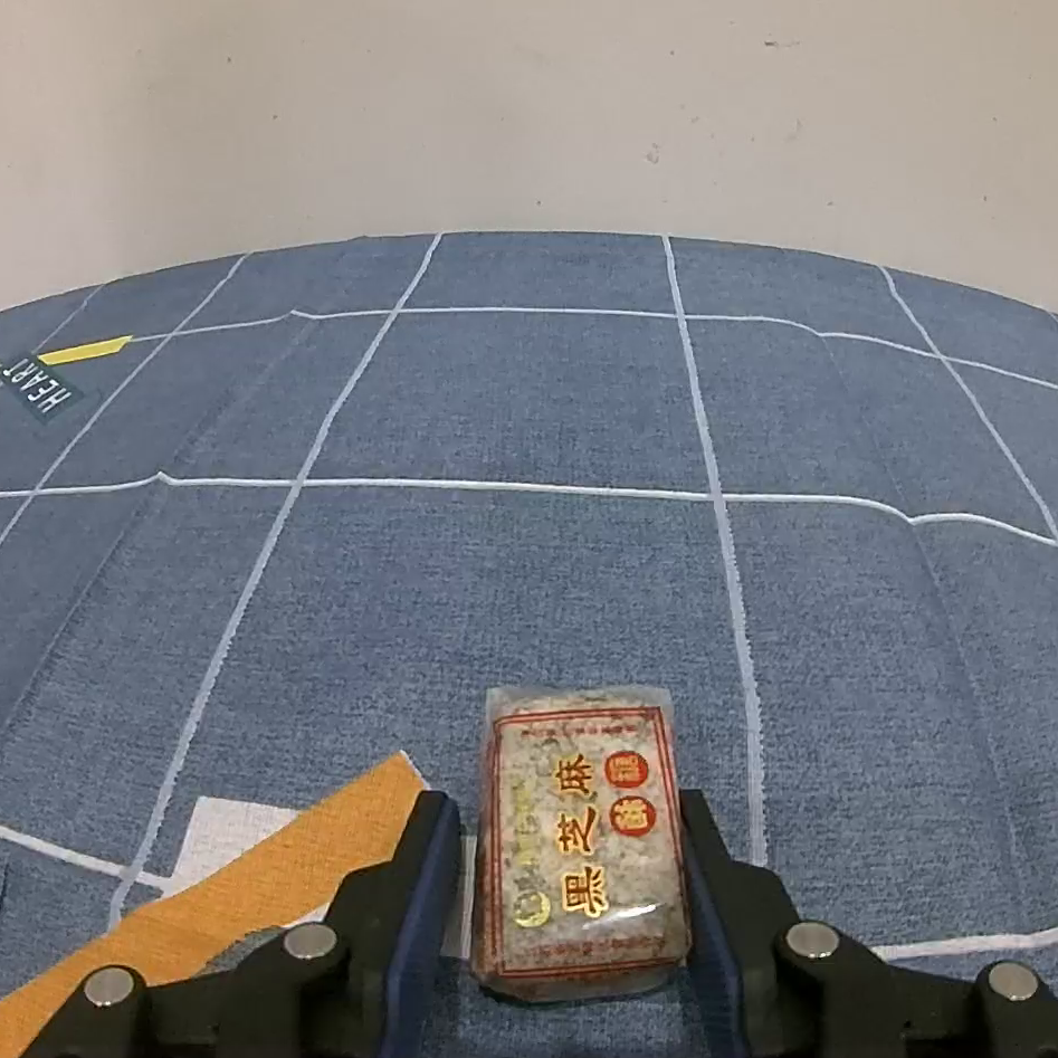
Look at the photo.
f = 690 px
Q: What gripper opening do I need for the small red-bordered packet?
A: roughly 3.2cm
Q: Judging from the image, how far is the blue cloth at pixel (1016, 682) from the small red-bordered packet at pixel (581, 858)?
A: roughly 12.3cm
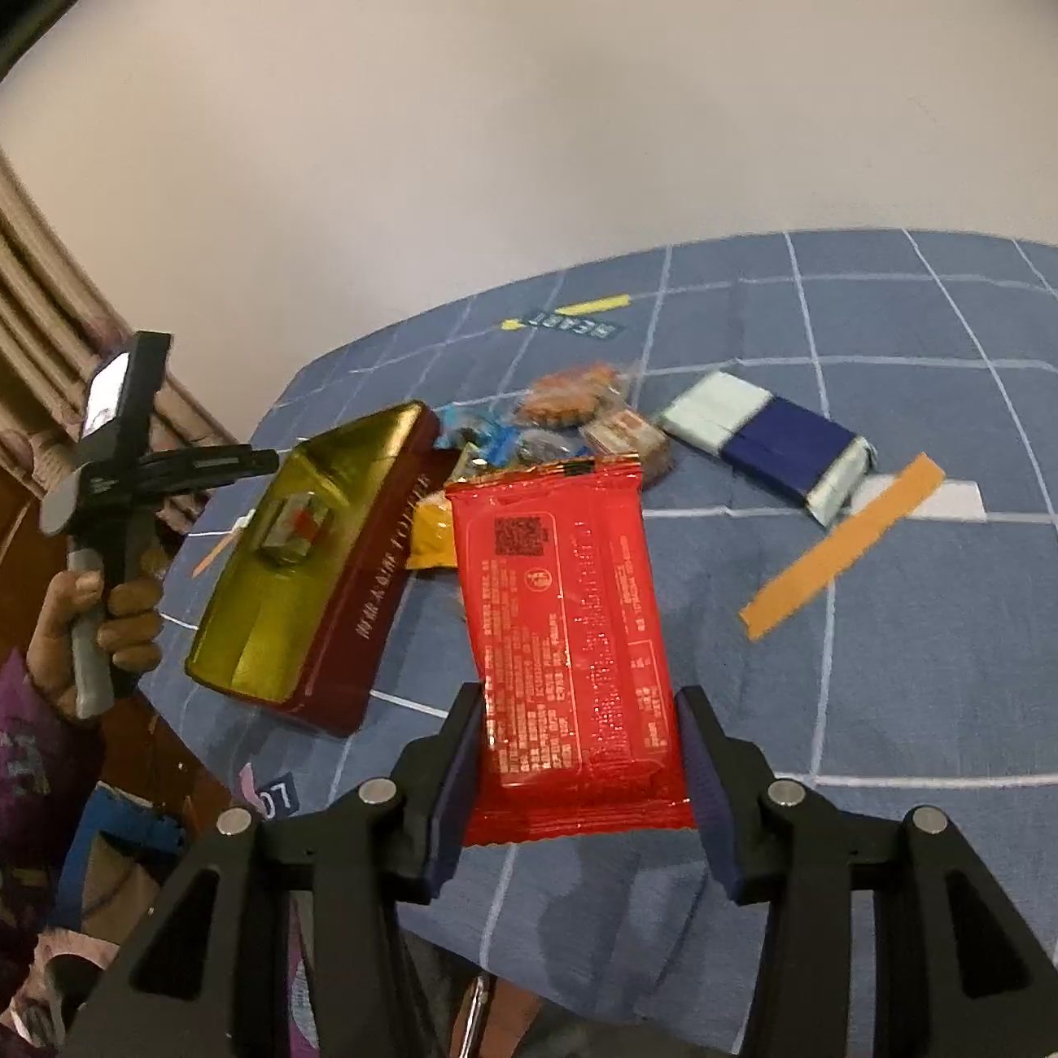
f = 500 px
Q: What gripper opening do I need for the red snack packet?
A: roughly 4.7cm
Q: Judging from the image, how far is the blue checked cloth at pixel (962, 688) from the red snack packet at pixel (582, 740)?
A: roughly 15.9cm
